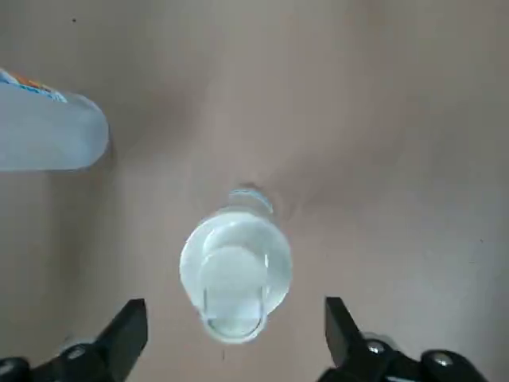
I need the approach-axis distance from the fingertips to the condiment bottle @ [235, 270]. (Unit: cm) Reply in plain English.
0.9 cm more.

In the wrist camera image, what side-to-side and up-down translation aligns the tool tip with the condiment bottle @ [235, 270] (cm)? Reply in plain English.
0.2 cm to the left and 1.2 cm up, then it's aligned.

